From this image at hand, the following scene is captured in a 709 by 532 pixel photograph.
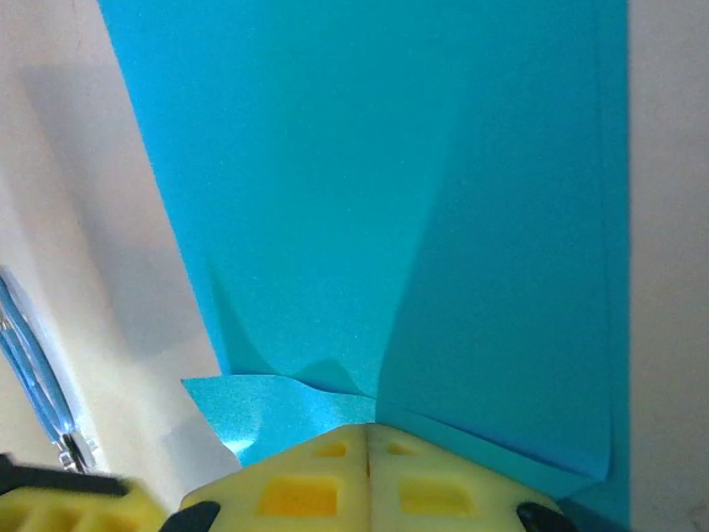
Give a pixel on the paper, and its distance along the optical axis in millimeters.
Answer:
(377, 166), 69 millimeters

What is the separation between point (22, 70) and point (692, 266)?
206 millimetres

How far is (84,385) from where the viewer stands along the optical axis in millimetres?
316

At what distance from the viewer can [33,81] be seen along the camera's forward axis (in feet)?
0.549

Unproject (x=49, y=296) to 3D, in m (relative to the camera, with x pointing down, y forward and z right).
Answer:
(0.019, 0.293, -0.185)

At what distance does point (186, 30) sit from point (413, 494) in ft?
0.293

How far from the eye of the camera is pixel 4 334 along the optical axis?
1.549 feet

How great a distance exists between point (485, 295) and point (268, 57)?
5.0 centimetres

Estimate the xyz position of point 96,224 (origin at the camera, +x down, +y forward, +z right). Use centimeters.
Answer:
(-1.5, 17.2, -9.2)

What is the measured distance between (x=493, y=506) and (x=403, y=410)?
2.4 cm

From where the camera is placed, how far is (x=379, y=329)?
8.0 cm

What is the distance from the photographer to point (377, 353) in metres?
0.083

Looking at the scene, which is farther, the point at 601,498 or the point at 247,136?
the point at 247,136

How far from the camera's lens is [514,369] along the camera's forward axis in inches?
2.48

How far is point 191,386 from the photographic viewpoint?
5.34 inches

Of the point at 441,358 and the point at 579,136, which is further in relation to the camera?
the point at 441,358

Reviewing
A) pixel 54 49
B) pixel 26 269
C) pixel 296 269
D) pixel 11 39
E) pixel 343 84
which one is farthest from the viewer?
pixel 26 269

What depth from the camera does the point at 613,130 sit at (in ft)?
0.149
